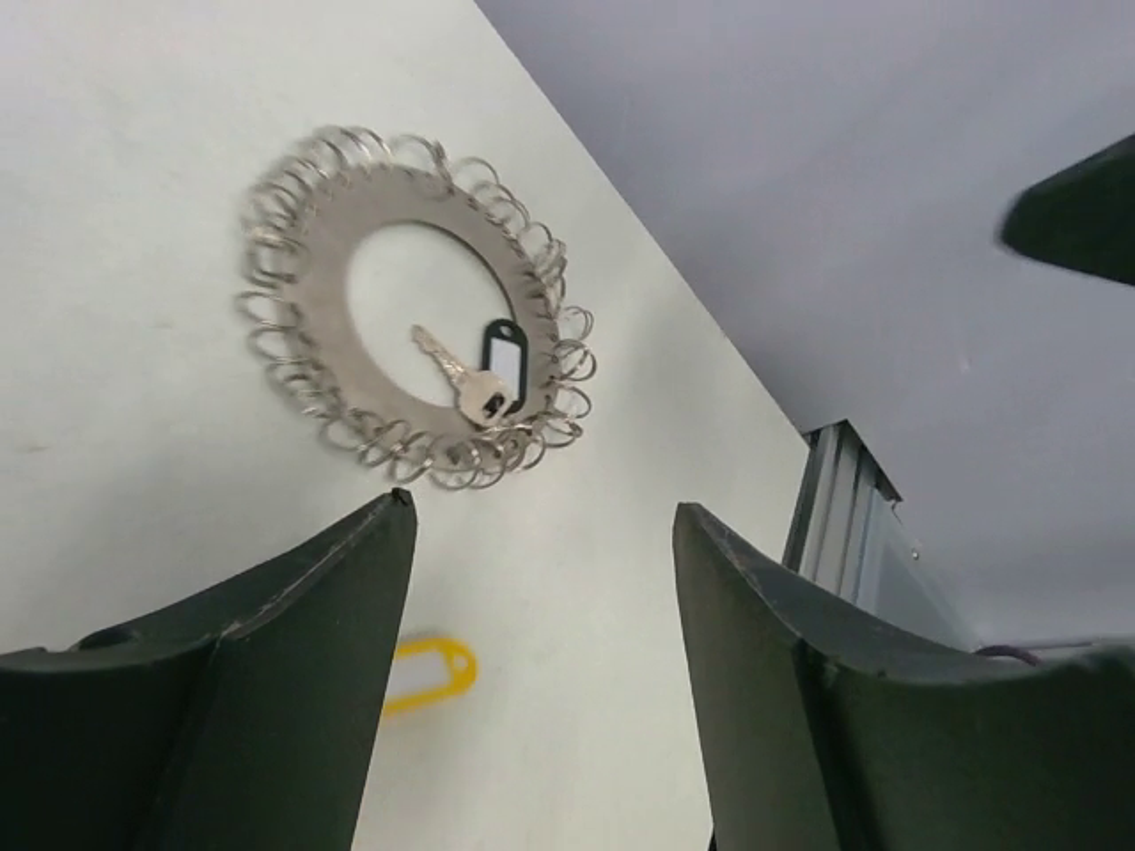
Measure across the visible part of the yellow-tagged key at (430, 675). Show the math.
Physical size: about 2.3 cm
Edge pixels: (430, 637), (430, 702)
Size in pixels = 702 - 637 = 65 px
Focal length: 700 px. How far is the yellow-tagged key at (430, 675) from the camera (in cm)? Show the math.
Distance from the camera = focal length * physical size / size in pixels = 700 * 2.3 / 65 = 24.8 cm
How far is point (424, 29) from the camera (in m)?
0.351
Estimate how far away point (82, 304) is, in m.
0.210
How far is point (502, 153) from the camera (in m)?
0.365
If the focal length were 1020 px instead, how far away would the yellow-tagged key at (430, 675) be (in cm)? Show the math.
Distance from the camera = focal length * physical size / size in pixels = 1020 * 2.3 / 65 = 36.1 cm
